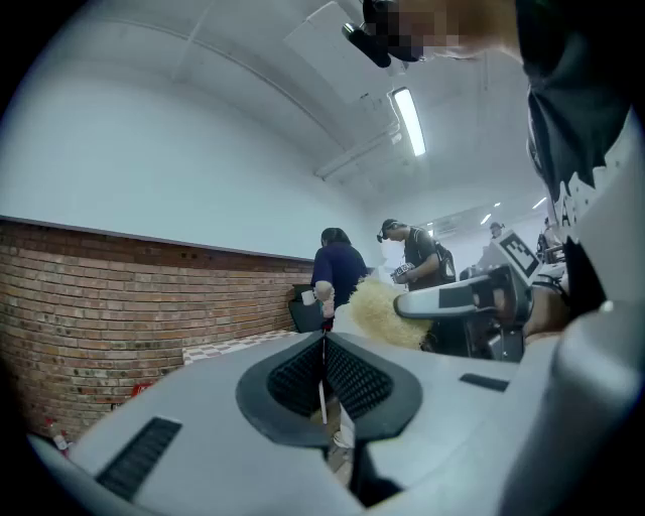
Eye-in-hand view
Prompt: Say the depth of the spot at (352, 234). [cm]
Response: Approximately 271.4 cm.

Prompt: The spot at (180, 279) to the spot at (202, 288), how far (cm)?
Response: 16.3 cm

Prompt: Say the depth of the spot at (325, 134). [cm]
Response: Estimated at 192.6 cm.

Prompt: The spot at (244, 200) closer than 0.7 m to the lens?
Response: No

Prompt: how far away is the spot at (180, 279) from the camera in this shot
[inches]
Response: I'd say 32.2 in.

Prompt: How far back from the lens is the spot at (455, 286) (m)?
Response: Estimated at 0.115 m.

